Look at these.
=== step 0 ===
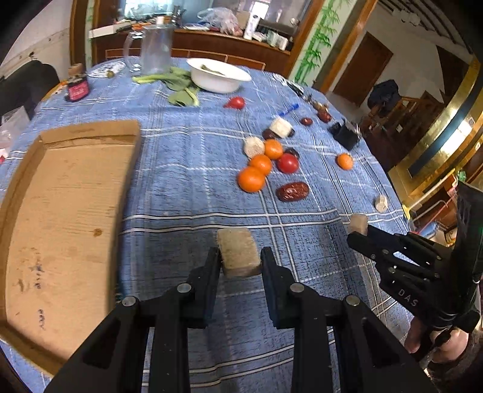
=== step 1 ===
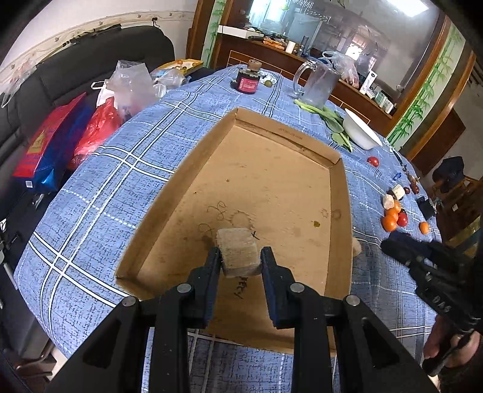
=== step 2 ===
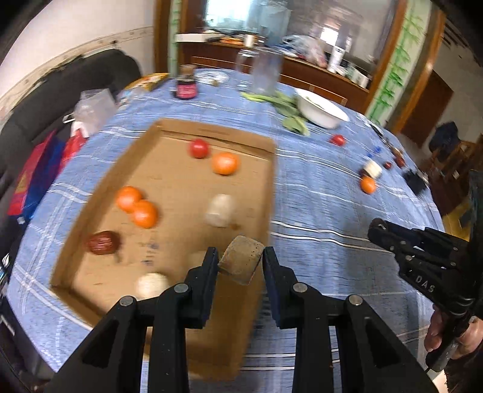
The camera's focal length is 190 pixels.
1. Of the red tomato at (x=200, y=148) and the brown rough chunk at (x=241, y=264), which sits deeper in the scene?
the red tomato
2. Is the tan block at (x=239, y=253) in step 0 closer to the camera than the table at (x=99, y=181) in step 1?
yep
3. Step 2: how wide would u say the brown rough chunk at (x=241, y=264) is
~22 millimetres
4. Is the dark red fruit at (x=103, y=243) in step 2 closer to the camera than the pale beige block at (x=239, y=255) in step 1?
nope
